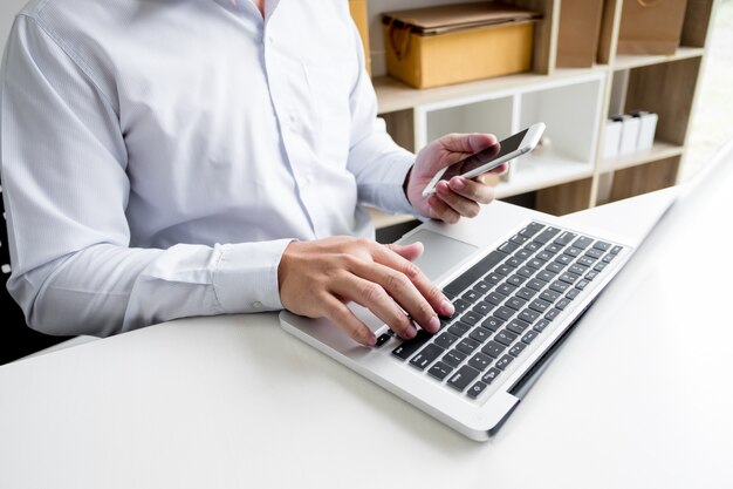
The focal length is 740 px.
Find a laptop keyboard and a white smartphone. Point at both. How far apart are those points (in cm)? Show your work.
Laptop keyboard: pixel (506, 306), depth ≈ 64.5 cm
White smartphone: pixel (490, 157), depth ≈ 77.9 cm
Difference across the image ≈ 14.6 cm
Depth difference = 77.9 − 64.5 = 13.4 cm
Straight-line distance = √(difference across the image² + depth difference²) = √(14.6² + 13.4²) = 19.8 cm
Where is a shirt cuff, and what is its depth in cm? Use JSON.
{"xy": [248, 276], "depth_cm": 67.2}
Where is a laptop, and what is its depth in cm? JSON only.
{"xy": [491, 316], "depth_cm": 63.5}
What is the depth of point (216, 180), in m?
0.817
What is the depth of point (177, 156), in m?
0.786
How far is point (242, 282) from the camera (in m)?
0.672
